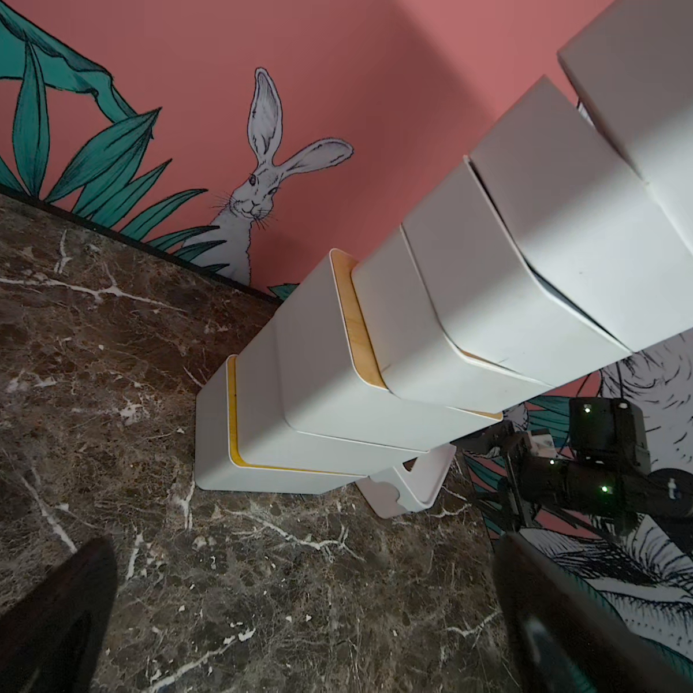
the separate box @ <593, 234> distance (gripper tips): 22.7 centimetres.
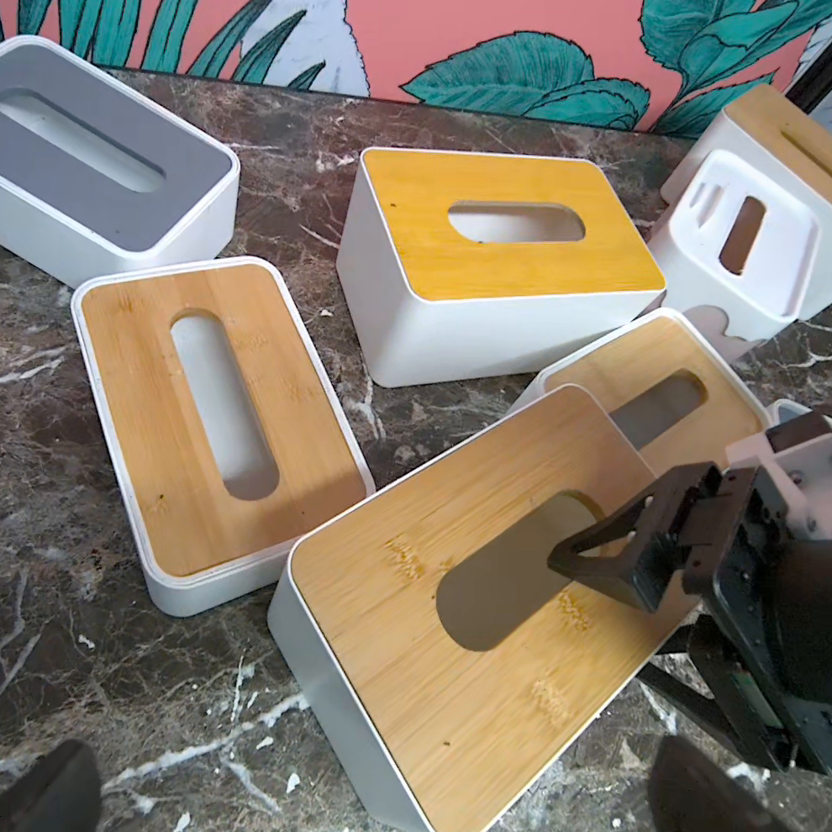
the small bamboo box @ <234, 450> distance (gripper tips): 23.4 centimetres.
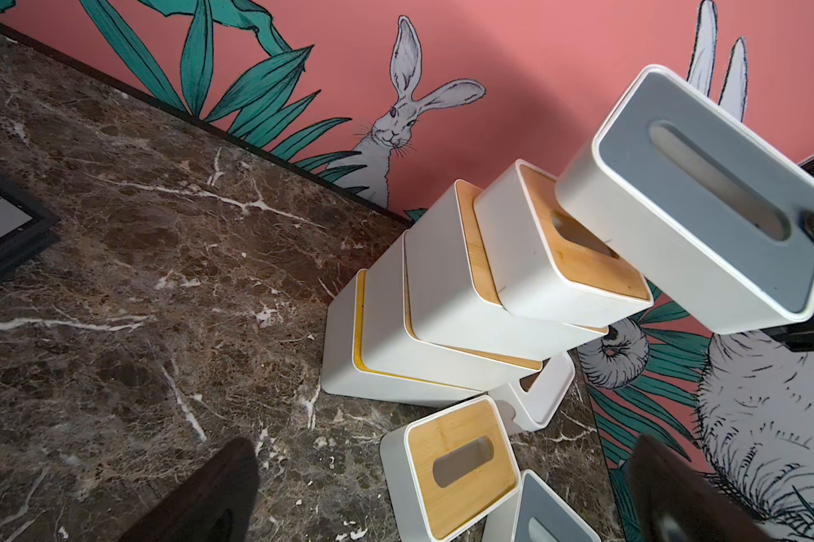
the white box @ <560, 276> distance (gripper tips): 21.7 centimetres.
